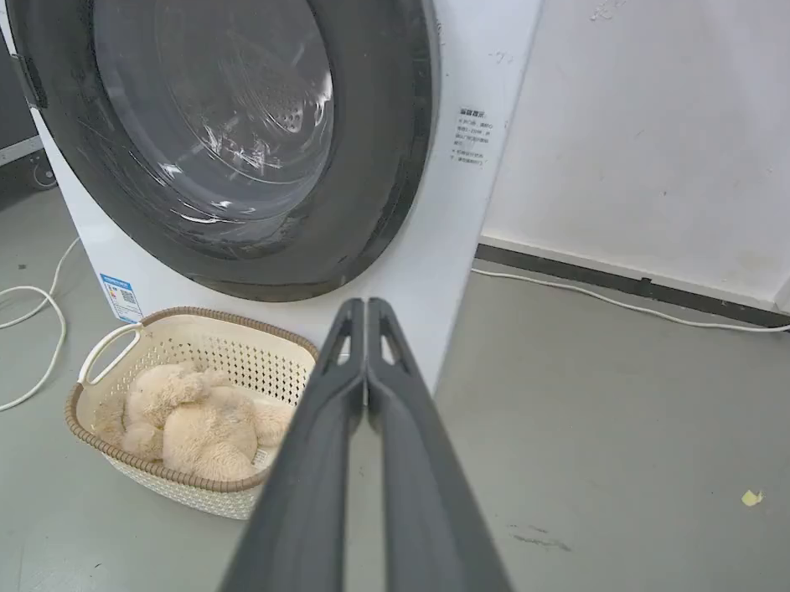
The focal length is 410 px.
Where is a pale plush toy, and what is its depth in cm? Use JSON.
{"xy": [218, 425], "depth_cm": 53.0}
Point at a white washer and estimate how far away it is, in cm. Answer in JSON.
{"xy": [456, 32], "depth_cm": 31.6}
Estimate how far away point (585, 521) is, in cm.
56.1
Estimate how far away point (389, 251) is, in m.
0.458
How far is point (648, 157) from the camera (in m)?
0.767
